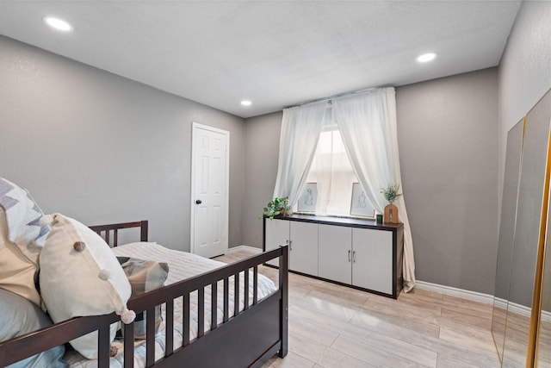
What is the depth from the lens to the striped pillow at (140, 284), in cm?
114.5
